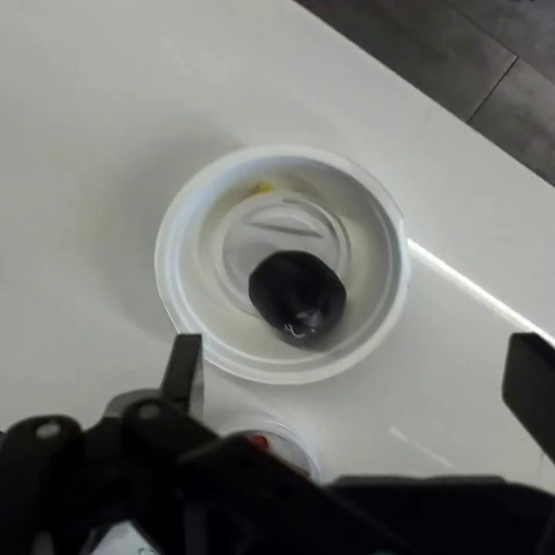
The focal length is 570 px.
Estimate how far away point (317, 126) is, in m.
0.360
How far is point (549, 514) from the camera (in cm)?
8.7
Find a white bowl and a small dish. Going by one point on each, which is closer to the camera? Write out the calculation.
White bowl: at (174, 254), depth ~ 34.6 cm
Small dish: at (304, 455), depth ~ 42.4 cm
Compare the depths: 34.6 < 42.4
Closer to the camera: white bowl
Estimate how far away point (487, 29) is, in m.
1.153
